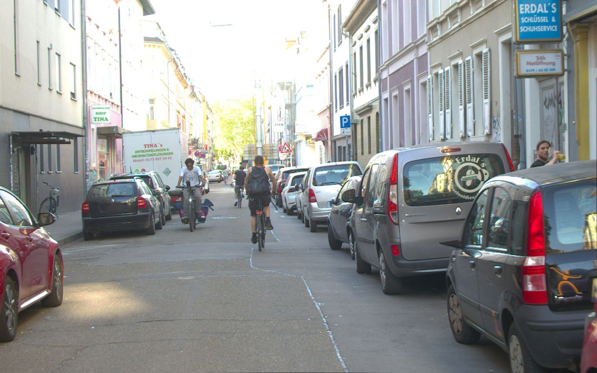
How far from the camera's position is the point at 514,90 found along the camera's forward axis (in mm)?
21732

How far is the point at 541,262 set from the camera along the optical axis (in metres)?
6.80

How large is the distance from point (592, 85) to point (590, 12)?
3.78 ft

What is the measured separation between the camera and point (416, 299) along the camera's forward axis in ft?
40.9

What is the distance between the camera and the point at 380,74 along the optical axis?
4428 cm

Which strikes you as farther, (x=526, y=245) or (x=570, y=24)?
(x=570, y=24)

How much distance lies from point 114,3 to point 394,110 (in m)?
18.5

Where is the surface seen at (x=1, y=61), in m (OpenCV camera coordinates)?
(-7.76, -3.17, 27.96)

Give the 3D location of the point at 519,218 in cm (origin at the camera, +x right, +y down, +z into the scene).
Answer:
(148, 24, 709)

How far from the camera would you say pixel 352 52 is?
181ft

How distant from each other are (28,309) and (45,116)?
79.4 feet

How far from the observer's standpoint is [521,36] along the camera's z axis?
20.8 metres

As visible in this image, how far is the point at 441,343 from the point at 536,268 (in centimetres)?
278

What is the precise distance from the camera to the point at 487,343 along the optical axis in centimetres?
926

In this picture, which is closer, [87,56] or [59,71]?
[59,71]

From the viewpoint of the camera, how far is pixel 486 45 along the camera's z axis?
78.5ft

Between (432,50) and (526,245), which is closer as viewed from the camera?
(526,245)

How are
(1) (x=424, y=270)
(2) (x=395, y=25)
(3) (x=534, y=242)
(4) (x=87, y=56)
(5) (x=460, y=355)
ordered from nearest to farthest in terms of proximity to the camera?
1. (3) (x=534, y=242)
2. (5) (x=460, y=355)
3. (1) (x=424, y=270)
4. (2) (x=395, y=25)
5. (4) (x=87, y=56)

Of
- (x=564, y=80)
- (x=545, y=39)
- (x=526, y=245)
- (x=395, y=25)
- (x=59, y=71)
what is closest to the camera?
(x=526, y=245)

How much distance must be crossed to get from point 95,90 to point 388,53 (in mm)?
12552

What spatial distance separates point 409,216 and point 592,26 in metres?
5.91

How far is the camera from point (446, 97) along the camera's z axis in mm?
29578

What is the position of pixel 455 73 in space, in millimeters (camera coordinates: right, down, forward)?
(4145, -2843, 27842)
